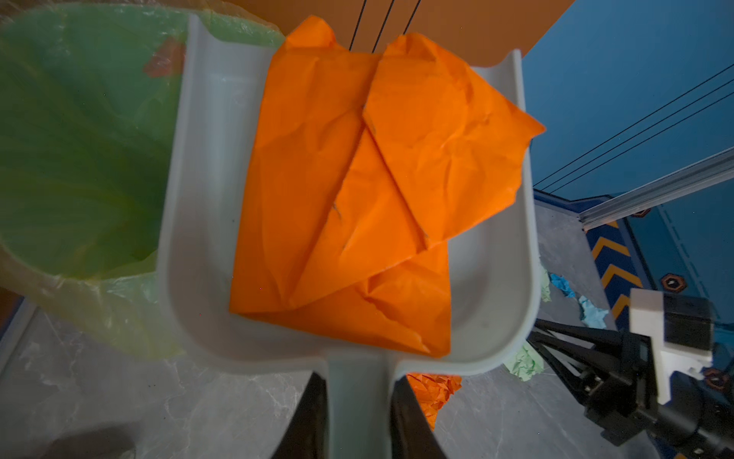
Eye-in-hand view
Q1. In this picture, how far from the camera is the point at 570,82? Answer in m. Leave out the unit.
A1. 0.469

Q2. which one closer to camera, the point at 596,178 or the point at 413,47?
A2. point at 413,47

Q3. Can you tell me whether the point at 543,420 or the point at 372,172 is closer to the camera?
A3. point at 372,172

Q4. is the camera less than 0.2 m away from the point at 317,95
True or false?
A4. True.

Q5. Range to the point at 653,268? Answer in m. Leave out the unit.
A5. 0.678

